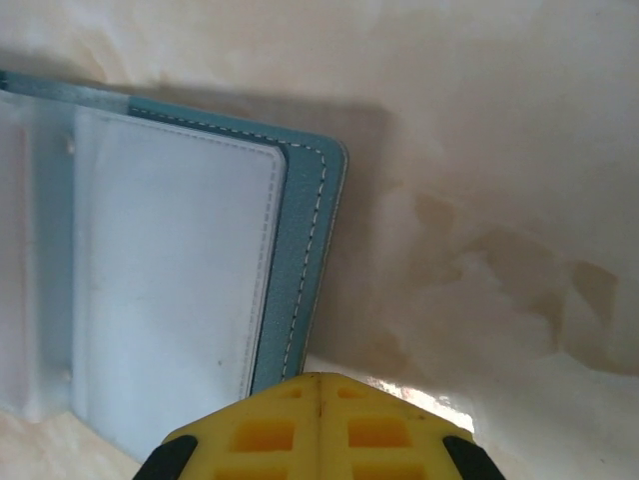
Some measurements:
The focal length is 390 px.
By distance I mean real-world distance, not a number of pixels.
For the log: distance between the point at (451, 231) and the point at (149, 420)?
Between the point at (451, 231) and the point at (149, 420), the distance is 9.5 cm.

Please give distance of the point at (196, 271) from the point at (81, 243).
Going straight from the point at (196, 271) to the point at (81, 243) covers 3.8 cm.

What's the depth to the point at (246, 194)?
In camera coordinates, the point at (246, 194) has a depth of 8.3 cm.

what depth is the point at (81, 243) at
Seen from the camera, the point at (81, 243) lies at a depth of 10.5 cm.

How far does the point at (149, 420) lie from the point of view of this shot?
From where the picture was taken, the point at (149, 420) is about 10.9 cm away.

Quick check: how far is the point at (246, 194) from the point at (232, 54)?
The actual distance between the point at (246, 194) and the point at (232, 54) is close to 3.5 cm.

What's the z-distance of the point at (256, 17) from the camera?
Seen from the camera, the point at (256, 17) lies at a depth of 8.8 cm.

